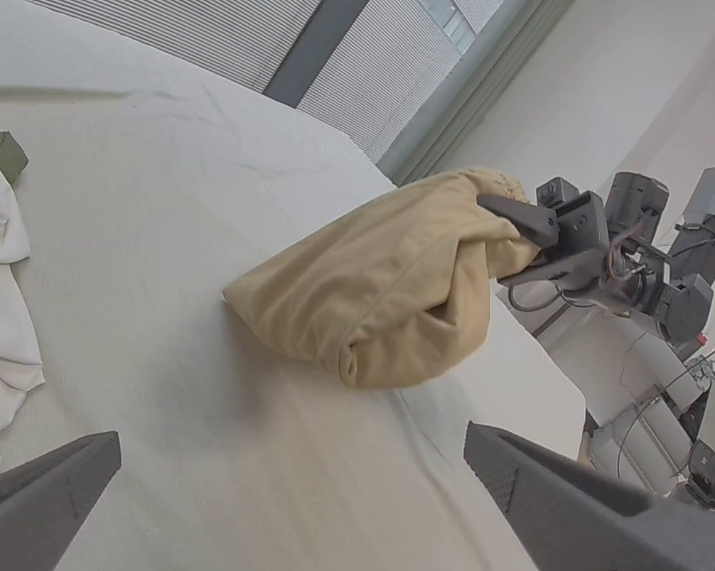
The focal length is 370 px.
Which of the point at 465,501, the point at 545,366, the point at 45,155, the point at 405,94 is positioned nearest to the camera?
the point at 45,155

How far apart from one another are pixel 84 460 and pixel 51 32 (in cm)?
86.6

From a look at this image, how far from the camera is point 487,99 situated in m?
1.867

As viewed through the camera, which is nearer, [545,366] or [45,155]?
[45,155]

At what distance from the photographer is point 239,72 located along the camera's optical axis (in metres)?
1.219

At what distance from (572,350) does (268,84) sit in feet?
7.703

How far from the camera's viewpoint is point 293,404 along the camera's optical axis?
0.327m

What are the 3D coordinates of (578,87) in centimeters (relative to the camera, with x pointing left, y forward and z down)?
(-122.6, 169.6, -100.7)

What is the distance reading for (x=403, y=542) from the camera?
0.974 ft

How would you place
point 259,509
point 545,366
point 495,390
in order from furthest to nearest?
point 545,366
point 495,390
point 259,509

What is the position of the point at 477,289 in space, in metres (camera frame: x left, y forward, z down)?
(-0.073, 0.224, 0.003)

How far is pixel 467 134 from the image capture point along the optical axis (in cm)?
200.4

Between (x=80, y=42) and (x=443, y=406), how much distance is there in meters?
0.952

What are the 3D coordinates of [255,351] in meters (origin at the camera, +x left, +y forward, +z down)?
(0.095, 0.339, 0.064)

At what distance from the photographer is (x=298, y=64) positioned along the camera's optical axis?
1281 millimetres

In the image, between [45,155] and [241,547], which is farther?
[45,155]

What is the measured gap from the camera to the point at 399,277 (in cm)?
20.7

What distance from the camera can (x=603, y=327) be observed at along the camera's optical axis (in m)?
2.173

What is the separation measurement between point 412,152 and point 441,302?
5.952ft

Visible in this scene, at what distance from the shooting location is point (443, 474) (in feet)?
1.306

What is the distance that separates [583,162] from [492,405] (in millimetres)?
1704

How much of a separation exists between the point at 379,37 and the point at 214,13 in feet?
2.369
